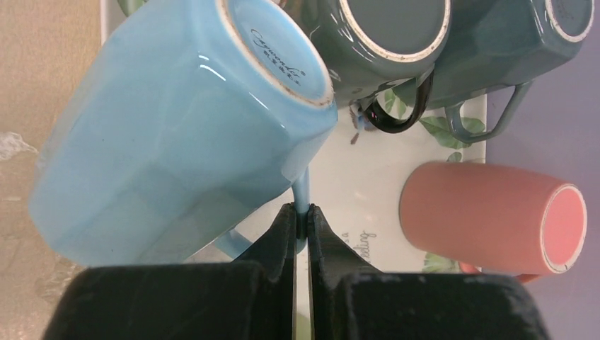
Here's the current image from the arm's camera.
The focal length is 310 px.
(1) Taking the gripper as zero, is the pink mug @ (x=494, y=216)'s sideways error toward the camera's left or right?
Solution: right
(2) To shift the view from the light blue mug @ (x=199, y=118) toward the green mug @ (x=515, y=38), should the camera pan left or right?
Solution: right
(3) Zoomed in at the top of this image and scrolling down, which of the green mug @ (x=515, y=38) or the light blue mug @ (x=199, y=118) comes into view first?
Solution: the green mug
(4) If the arm is centered on the green mug @ (x=515, y=38) and needs to be centered on the light blue mug @ (x=199, y=118), does it move right or left in the camera view?
Solution: left
(5) If the robot's rightward approach in the camera view was meant to end in line with the pink mug @ (x=494, y=216), which error did it make, overshot or stopped short?
Solution: stopped short
